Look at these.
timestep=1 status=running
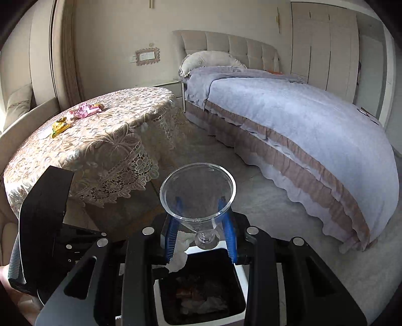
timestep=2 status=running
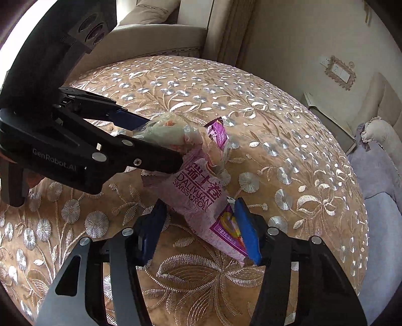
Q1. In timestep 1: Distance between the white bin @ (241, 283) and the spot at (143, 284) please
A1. 0.311 meters.

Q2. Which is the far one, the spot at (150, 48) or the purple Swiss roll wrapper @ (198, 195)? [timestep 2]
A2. The spot at (150, 48).

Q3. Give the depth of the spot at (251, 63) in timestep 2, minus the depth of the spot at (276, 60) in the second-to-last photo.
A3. -0.969 meters.

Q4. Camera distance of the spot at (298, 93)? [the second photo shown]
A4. 0.984 meters.

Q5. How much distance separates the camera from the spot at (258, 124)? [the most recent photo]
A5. 0.228 meters.

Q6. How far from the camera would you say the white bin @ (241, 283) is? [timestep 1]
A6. 0.249 meters.

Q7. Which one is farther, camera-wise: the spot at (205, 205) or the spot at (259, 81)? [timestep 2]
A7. The spot at (259, 81).

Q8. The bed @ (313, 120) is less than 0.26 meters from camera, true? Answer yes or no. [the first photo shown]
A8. No.

